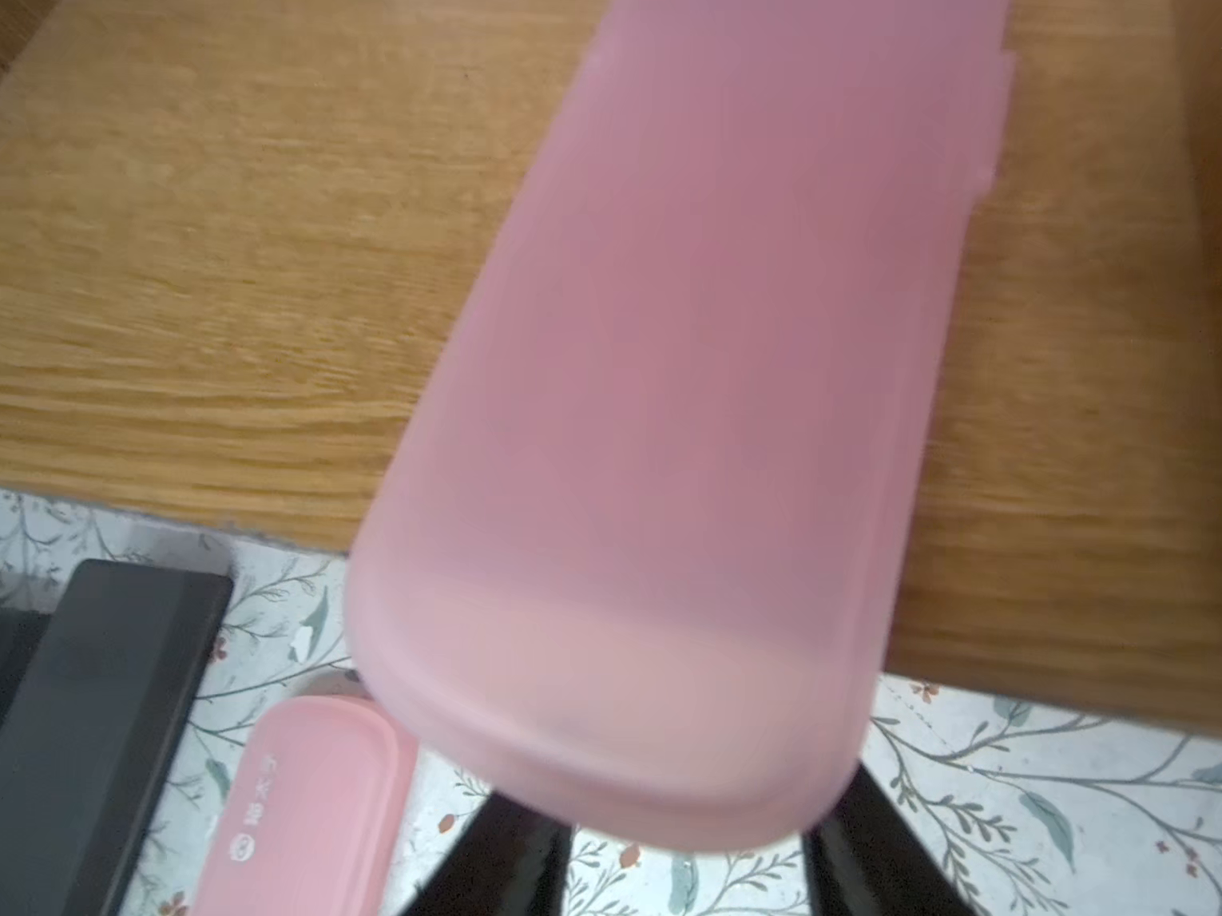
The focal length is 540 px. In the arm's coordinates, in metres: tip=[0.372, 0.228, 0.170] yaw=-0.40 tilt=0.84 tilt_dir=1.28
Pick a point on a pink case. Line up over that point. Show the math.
Pink case: at (293, 878)
Going straight down, the gripper lands at: (686, 764)
Offset right in the picture ≈ -0.193 m
Offset up in the picture ≈ -0.064 m
Picture right, in the arm's axes = (cos(yaw), sin(yaw)) = (cos(-0.40), sin(-0.40)) = (0.921, -0.389)
Picture up, in the arm's axes = (-sin(yaw), cos(yaw)) = (0.389, 0.921)
Move = offset right × picture right + offset up × picture up = -0.193 × (0.921, -0.389) + (-0.064) × (0.389, 0.921) = (-0.203, 0.016) m
Target = tip + move = (0.372, 0.228) + (-0.203, 0.016) = (0.169, 0.244) m
Length of the move = √((-0.203)² + 0.016²) = 0.204 m
Lined up before the move (within 0.02 m)? 0.204 ≥ 0.02, so no
